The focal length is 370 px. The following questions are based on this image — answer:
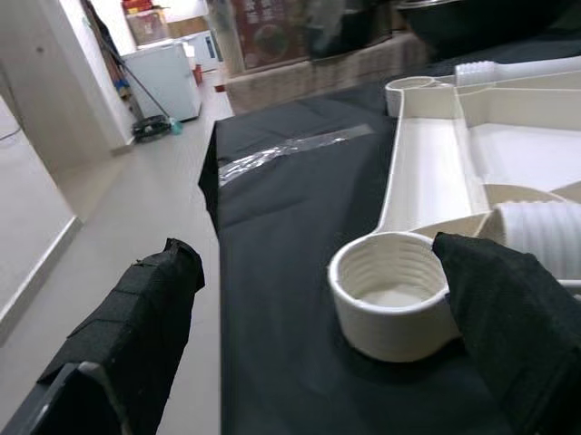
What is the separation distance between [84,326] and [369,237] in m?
0.14

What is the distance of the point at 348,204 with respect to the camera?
0.29 m

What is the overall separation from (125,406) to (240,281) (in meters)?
0.17

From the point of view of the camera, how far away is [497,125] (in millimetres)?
358

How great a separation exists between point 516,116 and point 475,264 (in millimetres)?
326

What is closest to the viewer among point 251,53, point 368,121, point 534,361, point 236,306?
point 534,361

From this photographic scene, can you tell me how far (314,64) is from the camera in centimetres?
94.3

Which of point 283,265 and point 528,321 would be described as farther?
point 283,265

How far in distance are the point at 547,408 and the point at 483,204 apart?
0.502 ft

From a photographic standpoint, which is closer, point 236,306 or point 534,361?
point 534,361

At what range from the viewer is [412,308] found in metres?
0.14

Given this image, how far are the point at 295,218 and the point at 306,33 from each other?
2.610 feet

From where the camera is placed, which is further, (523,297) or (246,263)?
(246,263)

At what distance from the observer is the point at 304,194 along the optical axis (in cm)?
31.6

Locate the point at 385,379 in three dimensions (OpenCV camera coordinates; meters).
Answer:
(0.037, 0.069, 0.159)

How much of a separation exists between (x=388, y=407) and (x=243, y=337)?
0.08 metres

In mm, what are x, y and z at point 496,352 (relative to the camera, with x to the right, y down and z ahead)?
(40, 27, 76)

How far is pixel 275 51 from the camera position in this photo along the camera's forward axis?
0.95m

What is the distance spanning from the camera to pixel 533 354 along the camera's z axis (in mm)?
65

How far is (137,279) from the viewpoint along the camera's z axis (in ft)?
0.26

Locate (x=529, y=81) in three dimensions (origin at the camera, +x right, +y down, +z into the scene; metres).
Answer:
(0.219, -0.130, 0.352)

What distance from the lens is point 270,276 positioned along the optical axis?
23.2 cm

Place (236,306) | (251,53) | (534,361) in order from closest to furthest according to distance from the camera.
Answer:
(534,361)
(236,306)
(251,53)
